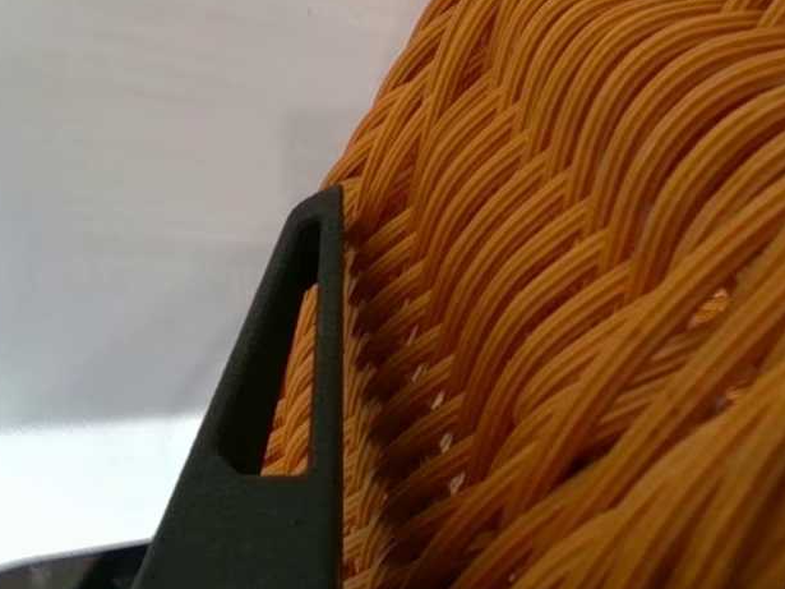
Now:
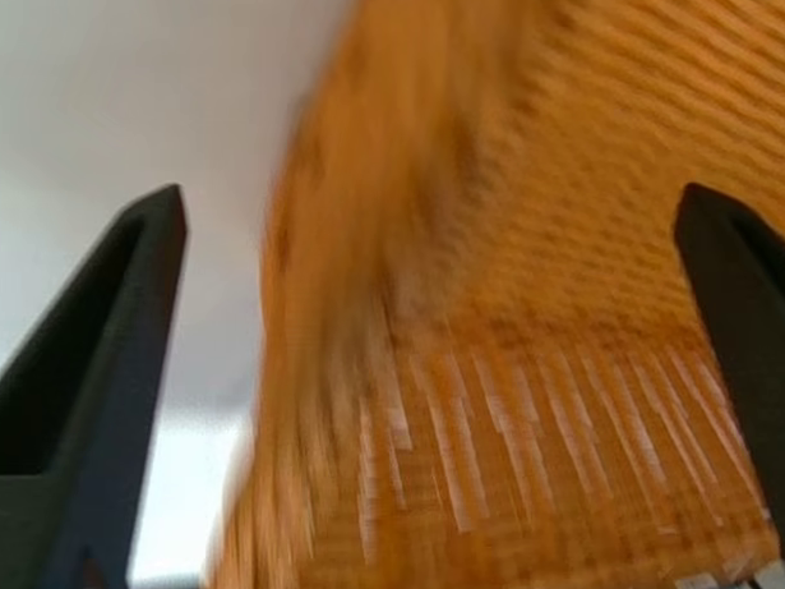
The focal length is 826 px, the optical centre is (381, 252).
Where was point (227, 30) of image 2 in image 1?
out of view
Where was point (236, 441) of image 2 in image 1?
hidden
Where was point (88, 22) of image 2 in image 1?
out of view
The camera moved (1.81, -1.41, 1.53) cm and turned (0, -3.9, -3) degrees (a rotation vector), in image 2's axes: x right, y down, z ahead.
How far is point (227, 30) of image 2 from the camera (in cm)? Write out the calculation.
In image 1: out of view, so can't triangulate
Depth: about 18.5 cm
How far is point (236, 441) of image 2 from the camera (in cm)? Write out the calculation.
In image 1: hidden, so can't triangulate
Depth: about 27.4 cm
